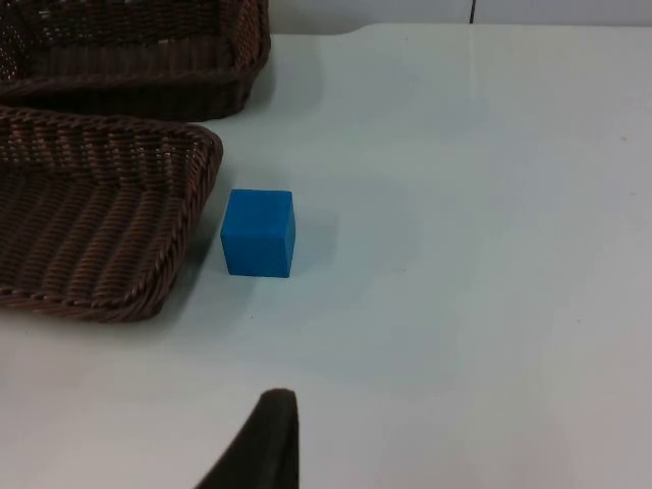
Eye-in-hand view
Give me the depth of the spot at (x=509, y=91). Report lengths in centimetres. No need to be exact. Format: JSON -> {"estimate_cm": 64}
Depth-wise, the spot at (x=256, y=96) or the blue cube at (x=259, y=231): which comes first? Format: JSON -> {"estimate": "blue cube at (x=259, y=231)"}
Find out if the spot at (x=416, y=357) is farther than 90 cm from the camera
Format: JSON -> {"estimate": false}
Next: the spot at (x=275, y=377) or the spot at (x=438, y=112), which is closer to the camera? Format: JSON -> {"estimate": "spot at (x=275, y=377)"}
